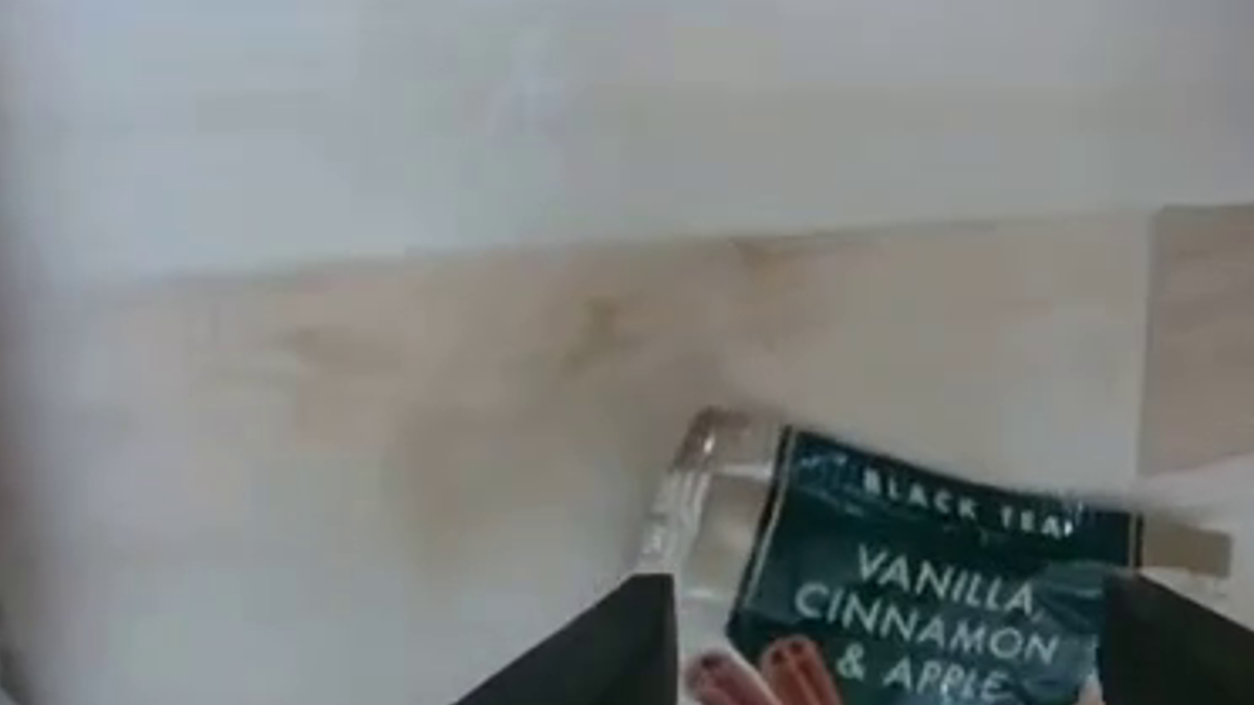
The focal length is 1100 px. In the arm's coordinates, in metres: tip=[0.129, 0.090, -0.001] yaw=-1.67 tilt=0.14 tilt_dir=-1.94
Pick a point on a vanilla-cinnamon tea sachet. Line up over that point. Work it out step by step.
Vanilla-cinnamon tea sachet: at (868, 703)
Where the gripper would land: (881, 579)
Error right in the picture ≈ -0.002 m
Error up in the picture ≈ -0.014 m
Picture right, in the arm's axes = (cos(yaw), sin(yaw)) = (cos(-1.67), sin(-1.67)) = (-0.099, -0.995)
Picture up, in the arm's axes = (-sin(yaw), cos(yaw)) = (0.995, -0.099)
Move = error right × picture right + error up × picture up = -0.002 × (-0.099, -0.995) + (-0.014) × (0.995, -0.099) = (-0.014, 0.003) m
New position = tip + move = (0.129, 0.090) + (-0.014, 0.003) = (0.115, 0.093) m
Distance to move = √((-0.014)² + 0.003²) = 0.014 m
Lined up before moving (within 0.02 m)? 0.014 < 0.02, so yes
